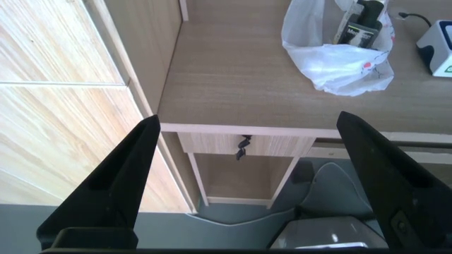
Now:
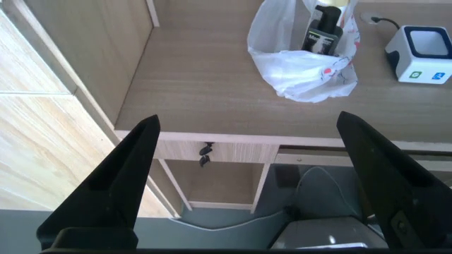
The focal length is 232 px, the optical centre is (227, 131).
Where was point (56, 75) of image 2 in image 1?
[116, 65]
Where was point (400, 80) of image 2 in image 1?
[434, 74]
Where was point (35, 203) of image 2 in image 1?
[55, 198]
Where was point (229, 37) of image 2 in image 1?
[259, 31]
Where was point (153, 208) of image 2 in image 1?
[174, 203]
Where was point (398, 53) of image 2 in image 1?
[433, 47]
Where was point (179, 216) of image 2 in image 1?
[196, 212]
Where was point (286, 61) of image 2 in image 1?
[328, 55]
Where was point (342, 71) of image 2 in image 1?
[377, 66]
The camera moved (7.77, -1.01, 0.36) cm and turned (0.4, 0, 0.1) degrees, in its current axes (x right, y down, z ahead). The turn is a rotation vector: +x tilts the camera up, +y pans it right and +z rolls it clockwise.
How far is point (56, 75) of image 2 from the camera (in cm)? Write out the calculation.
Same point in image 1: (116, 65)
Lens distortion: small
With the camera's turn undone = (116, 65) rotated by (-0.4, 0, -0.1) degrees = (116, 67)
Shift in x = 116 − 56 = 60 px
Pixels from centre = 116 − 227 = -111 px
Depth = (focal length × move right − pixels from centre × move ahead) / shift = (232 × 7.77 − (-111) × 0.36) / 60 = (1802.64 − (-39.96)) / 60 = 1842.6 / 60 = 30.7 cm
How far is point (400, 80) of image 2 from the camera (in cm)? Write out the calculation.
Same point in image 1: (434, 74)
Lens distortion: small
With the camera's turn undone = (434, 74) rotated by (-0.4, 0, -0.1) degrees = (434, 75)
Shift in x = 434 − 400 = 34 px
Pixels from centre = 434 − 227 = 207 px
Depth = (focal length × move right − pixels from centre × move ahead) / shift = (232 × 7.77 − 207 × 0.36) / 34 = (1802.64 − 74.52) / 34 = 1728.12 / 34 = 50.8 cm
